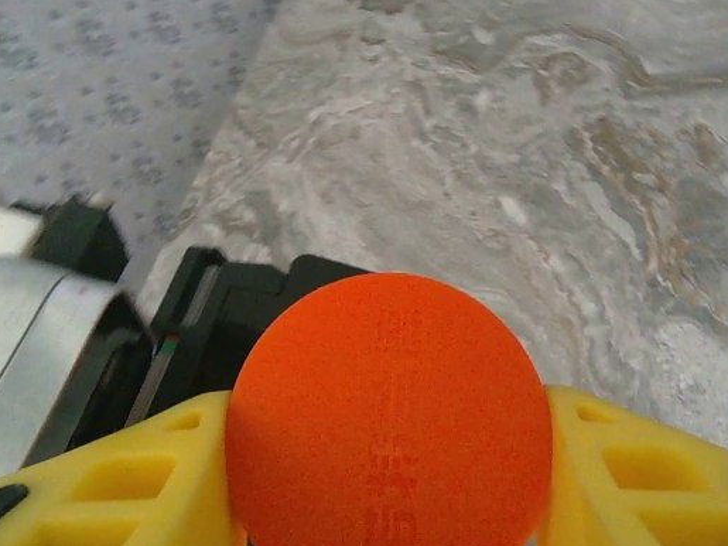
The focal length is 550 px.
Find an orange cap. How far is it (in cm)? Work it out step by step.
Pixel: (389, 422)
Edge pixels: (228, 413), (549, 413)
Apparent size = 549 - 228 = 321 px
Real size ≈ 4.7 cm
Distance = focal length · real size / apparent size = 550 · 4.7 / 321 = 8.1 cm
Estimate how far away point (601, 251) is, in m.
0.383
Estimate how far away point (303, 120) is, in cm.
62.2
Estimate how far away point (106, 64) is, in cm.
66.2
